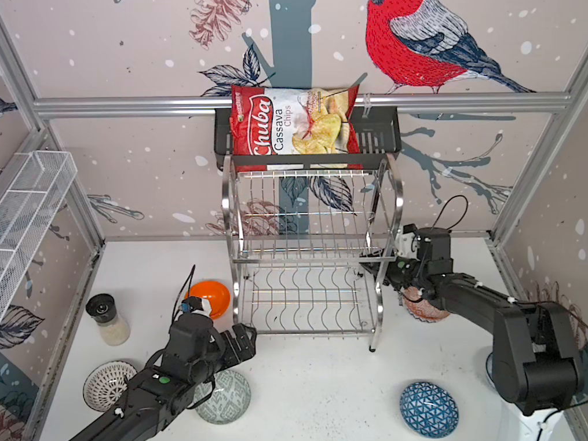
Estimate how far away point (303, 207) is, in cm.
123.0
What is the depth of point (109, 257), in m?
1.244
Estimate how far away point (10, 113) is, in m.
0.915
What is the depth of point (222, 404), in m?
0.901
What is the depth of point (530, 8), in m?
0.848
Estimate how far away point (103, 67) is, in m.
0.923
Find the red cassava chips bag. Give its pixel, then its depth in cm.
(266, 120), 90.8 cm
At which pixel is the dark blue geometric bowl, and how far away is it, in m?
(425, 407), 0.897 m
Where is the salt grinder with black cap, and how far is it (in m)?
(102, 308), 0.948 m
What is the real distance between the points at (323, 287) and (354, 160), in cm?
32.0
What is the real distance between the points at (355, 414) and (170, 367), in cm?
43.9
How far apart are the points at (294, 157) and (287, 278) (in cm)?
31.3
